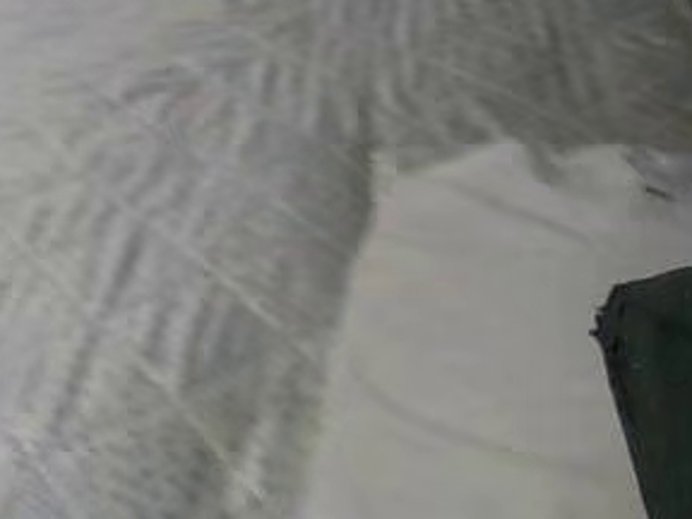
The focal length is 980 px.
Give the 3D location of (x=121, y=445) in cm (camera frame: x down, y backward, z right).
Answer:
(10.9, -56.4, -13.1)

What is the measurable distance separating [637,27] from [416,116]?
272 mm

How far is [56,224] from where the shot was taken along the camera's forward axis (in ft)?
2.443

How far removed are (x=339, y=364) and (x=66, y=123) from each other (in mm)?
471

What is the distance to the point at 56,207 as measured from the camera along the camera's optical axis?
0.763 meters

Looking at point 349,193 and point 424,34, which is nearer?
point 349,193

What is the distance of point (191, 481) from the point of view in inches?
21.49

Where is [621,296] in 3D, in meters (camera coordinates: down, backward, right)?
(0.004, -0.110, 0.029)

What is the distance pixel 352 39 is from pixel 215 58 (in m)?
0.141

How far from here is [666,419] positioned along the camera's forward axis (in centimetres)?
9.8

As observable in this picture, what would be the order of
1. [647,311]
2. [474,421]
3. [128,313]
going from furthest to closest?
[128,313], [474,421], [647,311]

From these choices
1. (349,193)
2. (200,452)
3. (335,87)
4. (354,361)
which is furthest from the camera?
(335,87)

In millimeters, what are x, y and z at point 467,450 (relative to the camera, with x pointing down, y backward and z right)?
(73, -385, 45)

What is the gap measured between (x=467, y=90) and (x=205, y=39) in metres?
0.284

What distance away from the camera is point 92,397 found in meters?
0.595

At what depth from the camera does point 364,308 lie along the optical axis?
0.542m

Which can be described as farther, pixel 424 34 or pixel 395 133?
pixel 424 34

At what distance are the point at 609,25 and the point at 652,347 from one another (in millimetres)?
972

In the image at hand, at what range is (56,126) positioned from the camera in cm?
87.0

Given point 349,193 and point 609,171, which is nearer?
point 609,171

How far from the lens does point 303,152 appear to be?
0.835 metres

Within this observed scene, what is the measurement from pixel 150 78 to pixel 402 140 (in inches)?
10.52

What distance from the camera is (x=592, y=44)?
0.983m
